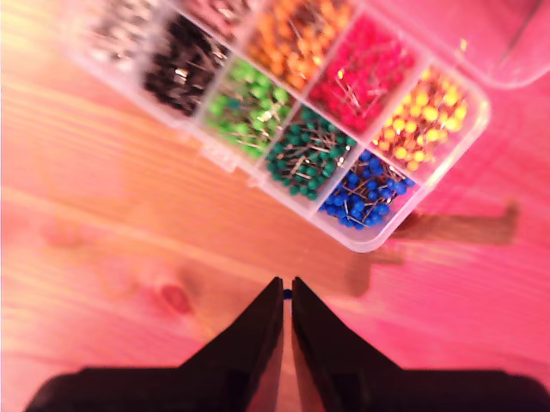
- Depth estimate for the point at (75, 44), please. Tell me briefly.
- Maybe 129 mm.
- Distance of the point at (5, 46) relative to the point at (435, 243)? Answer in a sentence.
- The distance is about 178 mm.
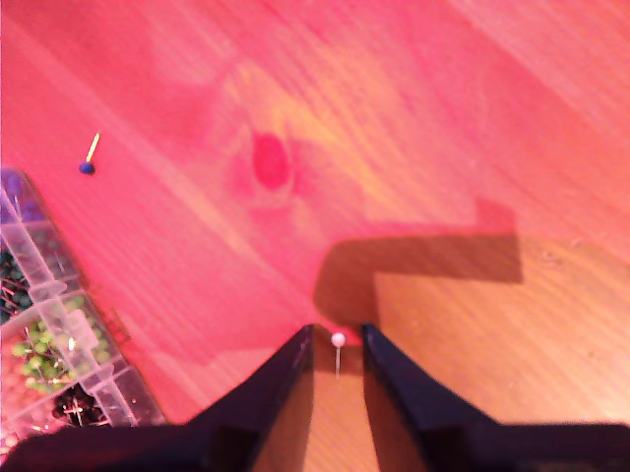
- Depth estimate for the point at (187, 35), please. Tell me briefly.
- Maybe 132 mm.
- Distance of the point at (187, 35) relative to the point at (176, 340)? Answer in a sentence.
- The distance is about 94 mm.
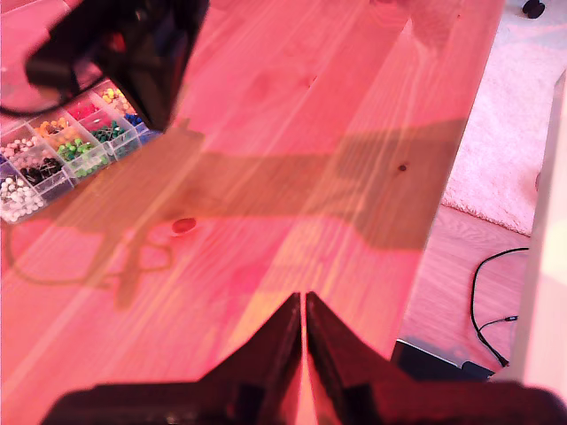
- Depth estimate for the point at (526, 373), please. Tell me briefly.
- Maybe 216 mm.
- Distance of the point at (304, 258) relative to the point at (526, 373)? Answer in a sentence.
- The distance is about 137 mm.
